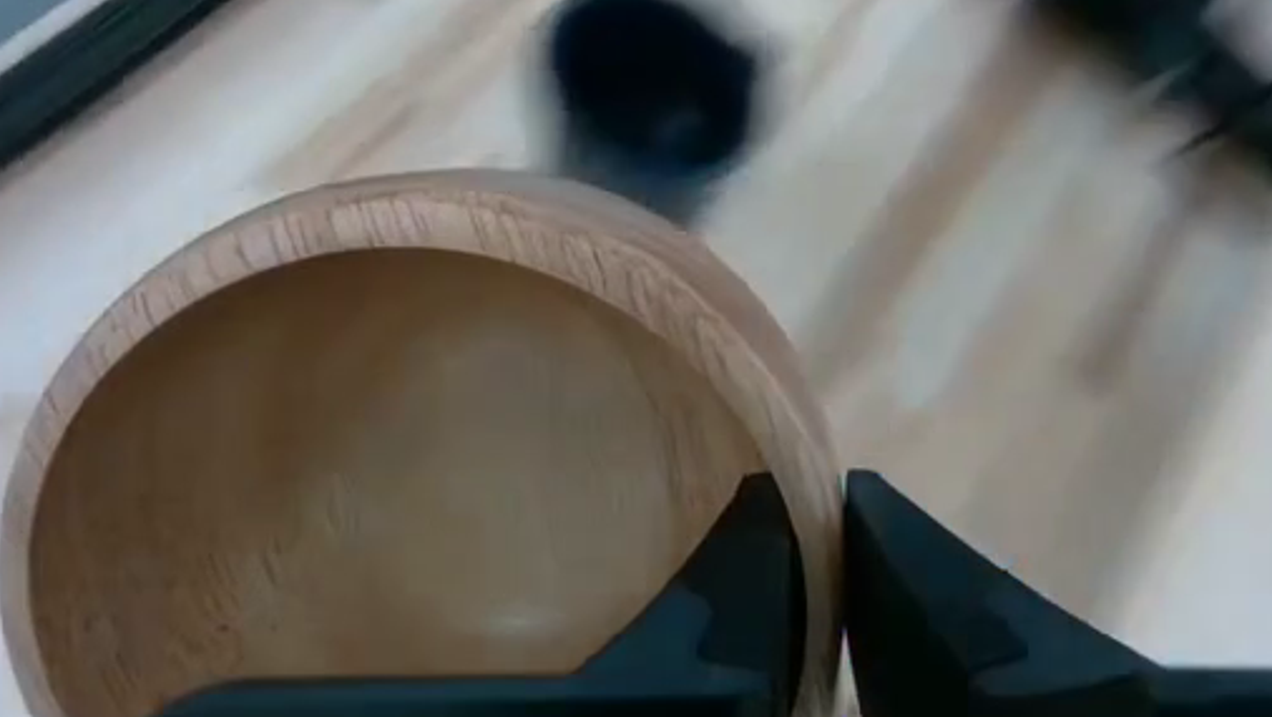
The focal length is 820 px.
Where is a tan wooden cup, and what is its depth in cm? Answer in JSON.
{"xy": [405, 426], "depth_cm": 13.9}
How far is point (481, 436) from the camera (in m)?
0.140
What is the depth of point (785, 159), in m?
0.458
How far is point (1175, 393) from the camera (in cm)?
48.6
